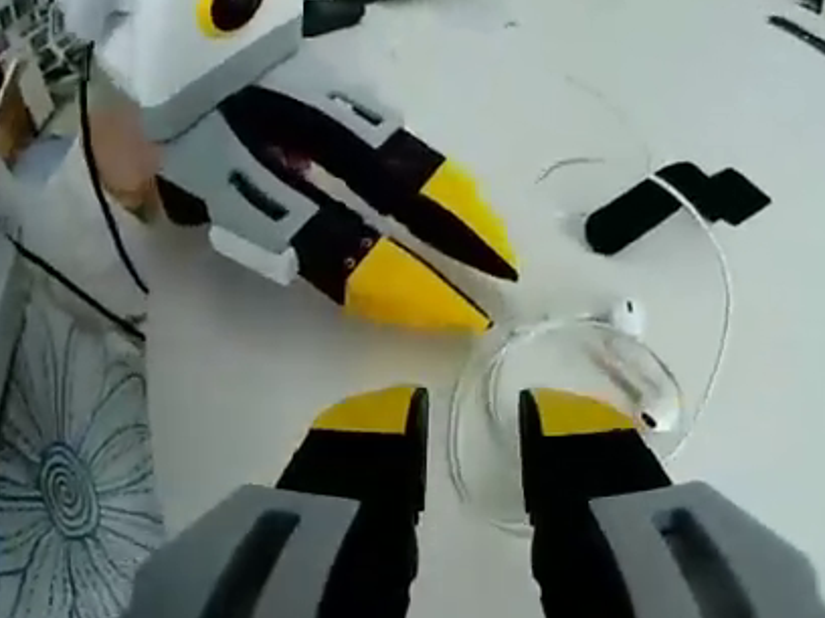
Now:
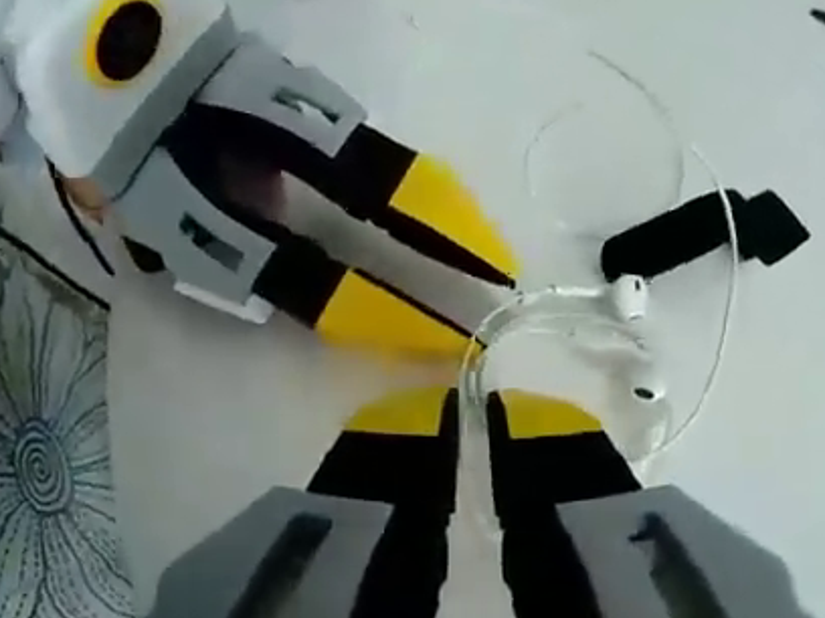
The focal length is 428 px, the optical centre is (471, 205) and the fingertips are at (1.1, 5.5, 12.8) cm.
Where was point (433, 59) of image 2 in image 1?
[426, 89]
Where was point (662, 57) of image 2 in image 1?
[630, 74]
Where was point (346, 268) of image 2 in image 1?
[380, 235]
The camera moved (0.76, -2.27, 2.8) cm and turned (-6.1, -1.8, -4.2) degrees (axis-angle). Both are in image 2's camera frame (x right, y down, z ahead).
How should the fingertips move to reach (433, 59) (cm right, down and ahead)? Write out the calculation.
In image 1: (426, 89)
Lens distortion: too large to triangulate
Estimated depth ≈ 26.1 cm
Right of the camera ≈ -2.4 cm
Down from the camera ≈ -9.3 cm
From the fingertips = (right, down, depth) − fingertips = (-2.4, -9.3, 26.1) − (1.1, 5.5, 12.8) = (-3.5, -14.8, 13.3) cm
Between the fingers? no
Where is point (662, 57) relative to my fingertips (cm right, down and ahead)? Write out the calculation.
In image 1: (630, 74)
Lens distortion: too large to triangulate
Estimated depth ≈ 27.8 cm
Right of the camera ≈ 13.9 cm
Down from the camera ≈ -10.9 cm
From the fingertips = (right, down, depth) − fingertips = (13.9, -10.9, 27.8) − (1.1, 5.5, 12.8) = (12.8, -16.4, 15.0) cm
Between the fingers? no
